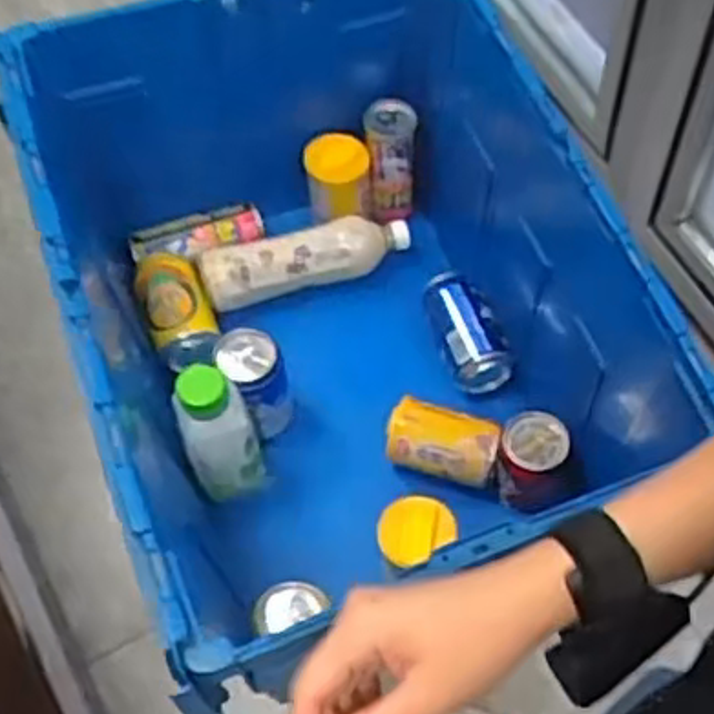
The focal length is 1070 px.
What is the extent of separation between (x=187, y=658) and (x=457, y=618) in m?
0.253

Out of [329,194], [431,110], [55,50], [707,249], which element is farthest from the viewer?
[707,249]

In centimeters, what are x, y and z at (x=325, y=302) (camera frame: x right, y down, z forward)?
(-2.9, -5.4, 108.6)

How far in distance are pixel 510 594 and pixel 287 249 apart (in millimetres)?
652

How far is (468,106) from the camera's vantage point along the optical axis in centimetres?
105.5

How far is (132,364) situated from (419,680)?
0.602 metres

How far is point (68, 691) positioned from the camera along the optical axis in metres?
1.328

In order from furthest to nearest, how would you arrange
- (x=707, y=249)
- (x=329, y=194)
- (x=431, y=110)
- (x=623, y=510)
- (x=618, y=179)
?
(x=618, y=179) > (x=707, y=249) > (x=329, y=194) > (x=431, y=110) > (x=623, y=510)

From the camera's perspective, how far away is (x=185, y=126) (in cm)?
105.9

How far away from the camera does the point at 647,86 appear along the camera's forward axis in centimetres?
142.1

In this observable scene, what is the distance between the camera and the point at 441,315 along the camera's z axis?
1025 mm

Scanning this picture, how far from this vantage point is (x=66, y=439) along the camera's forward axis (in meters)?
1.613

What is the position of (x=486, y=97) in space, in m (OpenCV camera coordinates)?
(0.128, -0.253, 1.044)

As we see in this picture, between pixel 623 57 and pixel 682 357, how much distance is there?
728 mm

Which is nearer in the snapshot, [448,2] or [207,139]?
[448,2]

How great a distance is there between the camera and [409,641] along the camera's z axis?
45.7cm

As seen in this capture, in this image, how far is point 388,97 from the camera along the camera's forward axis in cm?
106.5

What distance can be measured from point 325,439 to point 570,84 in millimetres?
809

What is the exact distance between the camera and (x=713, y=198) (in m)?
1.363

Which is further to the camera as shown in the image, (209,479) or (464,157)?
(464,157)

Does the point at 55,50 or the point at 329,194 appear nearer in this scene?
the point at 55,50

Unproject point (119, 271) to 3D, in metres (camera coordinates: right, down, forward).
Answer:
(-0.227, -0.082, 1.071)

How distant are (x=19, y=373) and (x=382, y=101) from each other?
795mm
